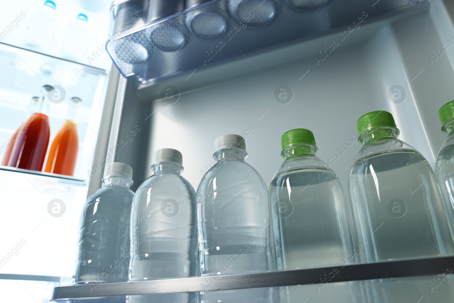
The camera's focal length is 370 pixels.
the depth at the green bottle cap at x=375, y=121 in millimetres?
311
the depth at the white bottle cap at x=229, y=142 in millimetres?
344
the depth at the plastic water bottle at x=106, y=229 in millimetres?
385
